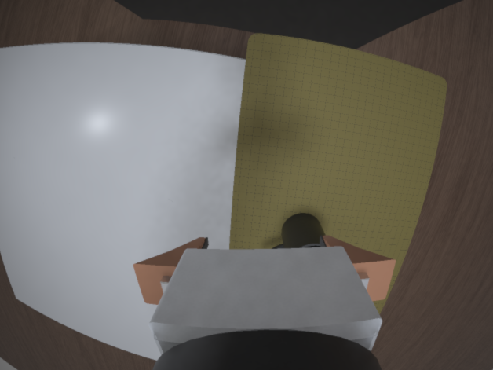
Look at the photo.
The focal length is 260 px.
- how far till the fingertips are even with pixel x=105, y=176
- 8.8 inches.
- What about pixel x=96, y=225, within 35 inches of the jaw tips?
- Yes.
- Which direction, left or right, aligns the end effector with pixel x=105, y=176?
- Left.
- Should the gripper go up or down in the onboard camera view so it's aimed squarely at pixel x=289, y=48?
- Up.
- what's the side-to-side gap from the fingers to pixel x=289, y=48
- Right: 1.5 inches.
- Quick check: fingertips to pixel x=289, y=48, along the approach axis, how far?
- 8.7 inches.
